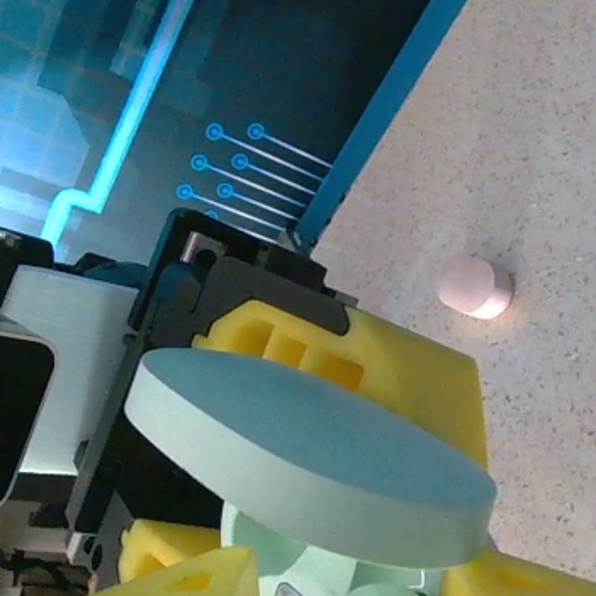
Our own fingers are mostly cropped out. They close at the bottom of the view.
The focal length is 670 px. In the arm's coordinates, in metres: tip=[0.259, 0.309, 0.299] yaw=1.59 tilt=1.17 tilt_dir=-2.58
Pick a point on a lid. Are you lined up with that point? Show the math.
Lid: at (333, 471)
Spot straight below the gripper: (374, 581)
Gap right in the image ≈ 0.017 m (measured parallel to the ground, though from here the point appears left of the landing spot)
Gap up in the image ≈ 0.010 m
Image right, in the arm's axes = (cos(yaw), sin(yaw)) = (cos(1.59), sin(1.59)) = (-0.019, 1.000)
Image up, in the arm's axes = (-sin(yaw), cos(yaw)) = (-1.000, -0.019)
Move = gap right · image right + gap up · image up = 0.017 · (-0.019, 1.000) + 0.010 · (-1.000, -0.019) = (-0.010, 0.017) m
New position = tip + move = (0.259, 0.309) + (-0.010, 0.017) = (0.249, 0.326) m
Distance to move = √((-0.010)² + 0.017²) = 0.01972 m
Lined up (within 0.02 m)? 0.01972 < 0.02, so yes
